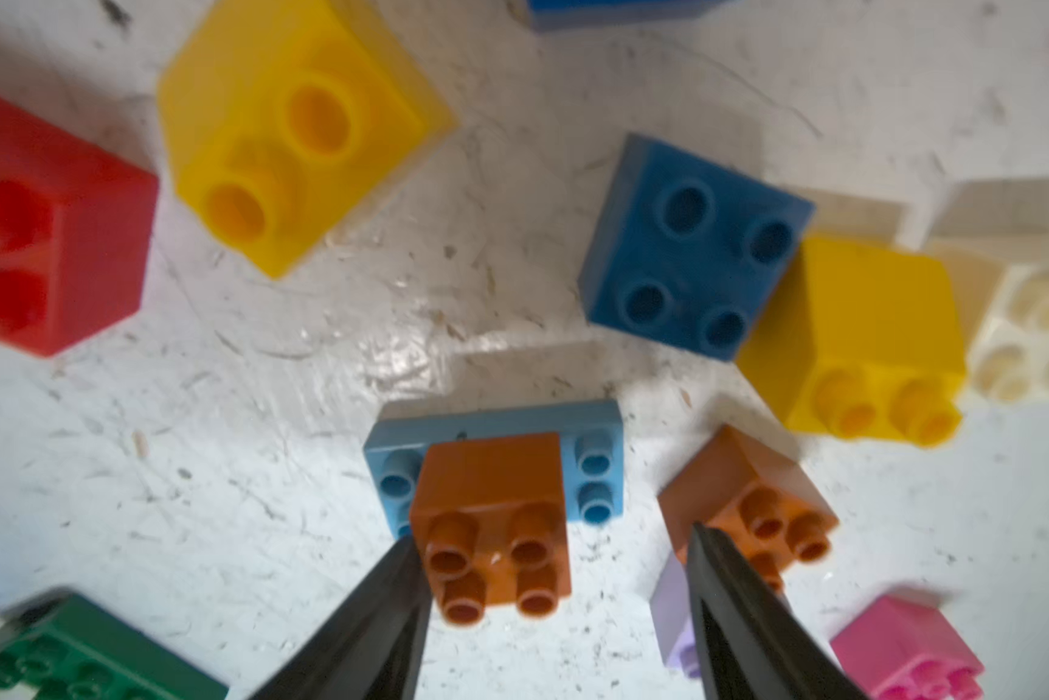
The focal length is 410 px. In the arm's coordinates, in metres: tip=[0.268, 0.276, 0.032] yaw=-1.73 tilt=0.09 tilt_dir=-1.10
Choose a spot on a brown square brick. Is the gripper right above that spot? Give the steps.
Brown square brick: pixel (495, 507)
Going straight down, the gripper lands at: (556, 560)
Gap right in the image ≈ -0.012 m
Gap up in the image ≈ 0.020 m
Image right, in the arm's axes = (cos(yaw), sin(yaw)) = (cos(-1.73), sin(-1.73)) = (-0.159, -0.987)
Image up, in the arm's axes = (-sin(yaw), cos(yaw)) = (0.987, -0.159)
Move = gap right · image right + gap up · image up = -0.012 · (-0.159, -0.987) + 0.020 · (0.987, -0.159) = (0.022, 0.009) m
Goal = tip + move = (0.268, 0.276) + (0.022, 0.009) = (0.290, 0.285) m
Length of the move = √(0.022² + 0.009²) = 0.024 m
Lined up (within 0.02 m)? 0.024 ≥ 0.02, so no
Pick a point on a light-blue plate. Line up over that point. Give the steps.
Light-blue plate: pixel (594, 470)
Going straight down, the gripper lands at: (556, 560)
Gap right in the image ≈ 0.010 m
Gap up in the image ≈ 0.013 m
Image right, in the arm's axes = (cos(yaw), sin(yaw)) = (cos(-1.73), sin(-1.73)) = (-0.159, -0.987)
Image up, in the arm's axes = (-sin(yaw), cos(yaw)) = (0.987, -0.159)
Move = gap right · image right + gap up · image up = 0.010 · (-0.159, -0.987) + 0.013 · (0.987, -0.159) = (0.011, -0.012) m
Goal = tip + move = (0.268, 0.276) + (0.011, -0.012) = (0.279, 0.264) m
Length of the move = √(0.011² + (-0.012)²) = 0.016 m
Lined up to begin with (within 0.02 m)? 0.016 < 0.02, so yes
